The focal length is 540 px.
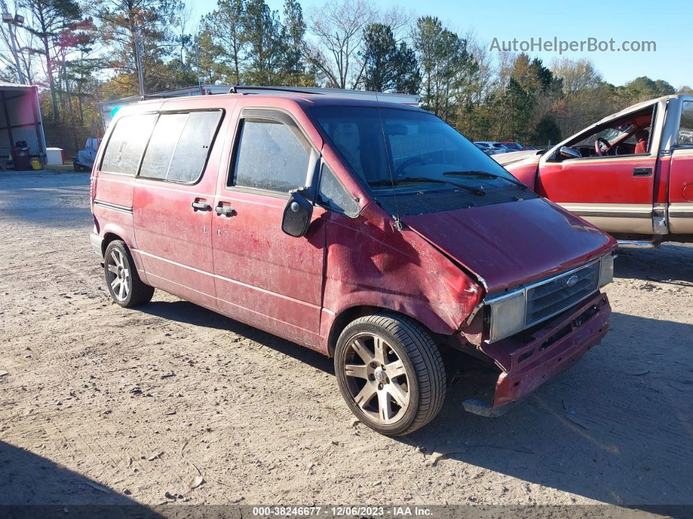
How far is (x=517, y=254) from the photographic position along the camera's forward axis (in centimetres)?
307

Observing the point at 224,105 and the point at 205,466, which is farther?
the point at 224,105

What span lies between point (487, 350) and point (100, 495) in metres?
2.12

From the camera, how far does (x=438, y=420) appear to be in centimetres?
341

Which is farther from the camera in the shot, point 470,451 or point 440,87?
point 440,87

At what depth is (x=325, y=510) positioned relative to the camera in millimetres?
2643

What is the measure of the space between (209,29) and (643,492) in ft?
140

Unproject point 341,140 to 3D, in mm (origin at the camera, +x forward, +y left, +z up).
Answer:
(3564, 32, 786)

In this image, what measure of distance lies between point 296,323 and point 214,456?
0.99 meters

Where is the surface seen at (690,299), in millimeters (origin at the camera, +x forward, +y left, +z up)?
(5527, -3534, -409)

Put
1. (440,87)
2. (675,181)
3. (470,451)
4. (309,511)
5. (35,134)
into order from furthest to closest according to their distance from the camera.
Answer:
(440,87), (35,134), (675,181), (470,451), (309,511)

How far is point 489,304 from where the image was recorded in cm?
276

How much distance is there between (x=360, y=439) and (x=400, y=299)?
2.98ft

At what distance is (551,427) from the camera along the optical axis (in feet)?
10.9

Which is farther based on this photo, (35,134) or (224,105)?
(35,134)

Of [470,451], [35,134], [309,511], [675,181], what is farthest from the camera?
[35,134]

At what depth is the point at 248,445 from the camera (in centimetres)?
316

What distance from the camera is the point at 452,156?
4.13 m

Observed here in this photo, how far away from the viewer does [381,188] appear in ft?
11.1

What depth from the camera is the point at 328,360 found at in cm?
430

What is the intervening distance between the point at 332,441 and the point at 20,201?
14.7 m

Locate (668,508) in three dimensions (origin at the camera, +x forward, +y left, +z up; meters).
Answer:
(2.61, -1.56, -1.20)

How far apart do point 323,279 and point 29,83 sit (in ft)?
161
